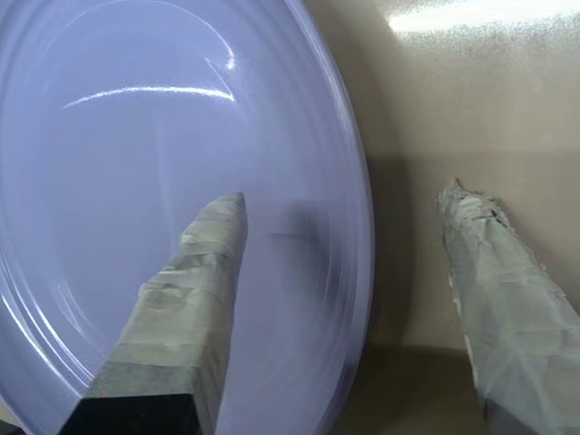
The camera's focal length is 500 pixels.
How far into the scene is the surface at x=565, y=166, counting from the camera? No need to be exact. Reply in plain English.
About 11 cm from the camera.
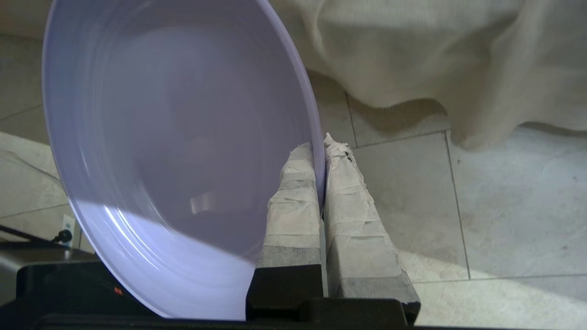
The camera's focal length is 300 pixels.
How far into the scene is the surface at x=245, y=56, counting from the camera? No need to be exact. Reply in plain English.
About 16 cm from the camera.
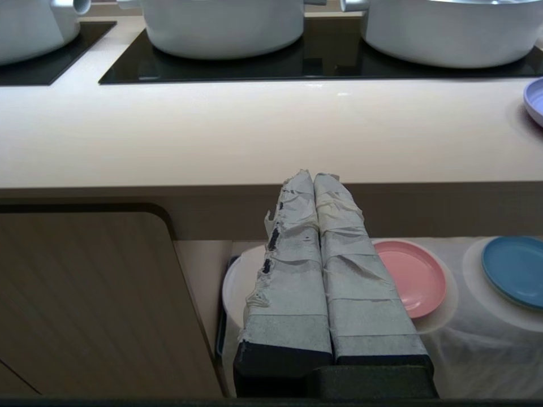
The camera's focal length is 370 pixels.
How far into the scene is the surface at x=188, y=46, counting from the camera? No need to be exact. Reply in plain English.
About 66 cm from the camera.
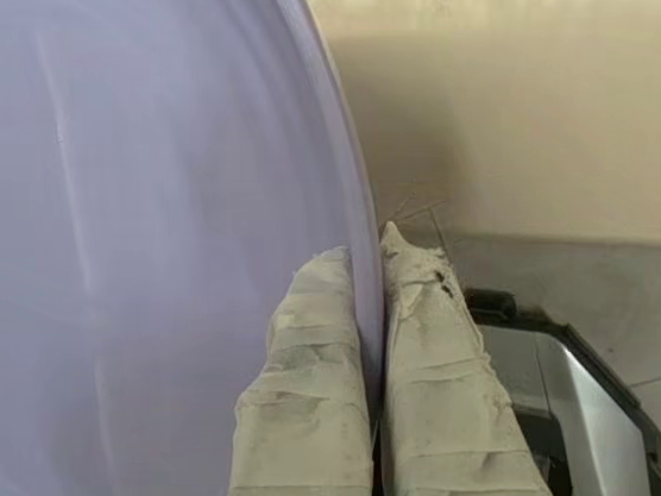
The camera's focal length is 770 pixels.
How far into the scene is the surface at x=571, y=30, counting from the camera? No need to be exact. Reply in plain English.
About 20 cm from the camera.
